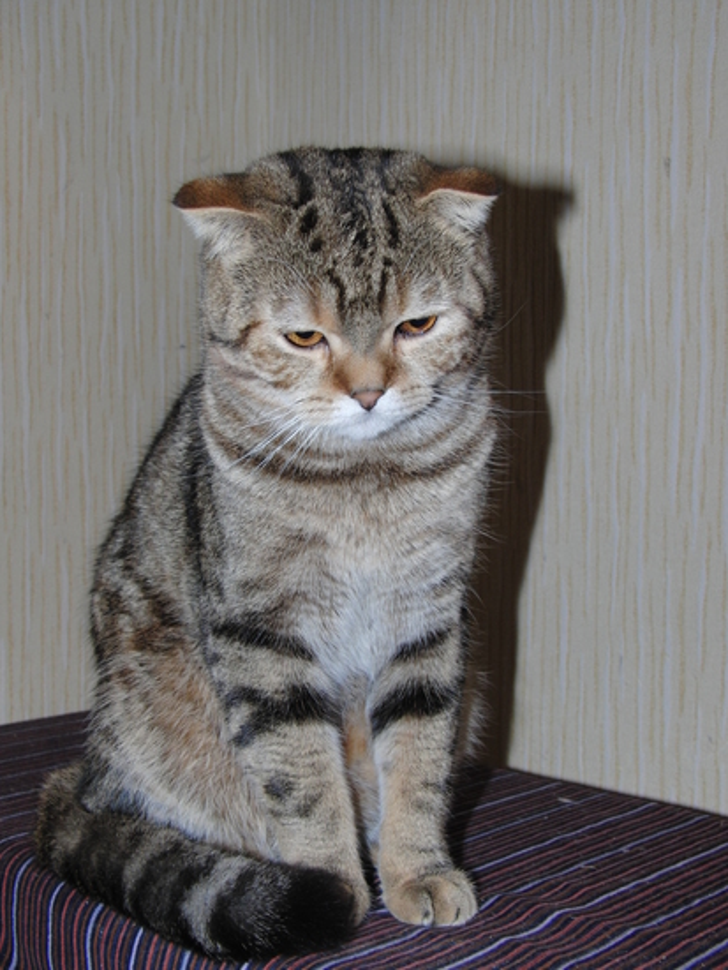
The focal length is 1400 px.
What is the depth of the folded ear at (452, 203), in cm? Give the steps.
Endpoints: (415, 198), (497, 198)
True size: about 4.0 cm
Apparent size = 497 - 415 = 82 px
Depth = focal length * true size / apparent size = 1400 * 4.0 / 82 = 68.3 cm
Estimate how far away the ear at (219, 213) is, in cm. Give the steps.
Endpoints: (210, 176), (240, 250)
True size: about 3.8 cm
Apparent size = sqrt((240 - 210)^2 + (250 - 176)^2) = 80 px
Depth = focal length * true size / apparent size = 1400 * 3.8 / 80 = 66.5 cm
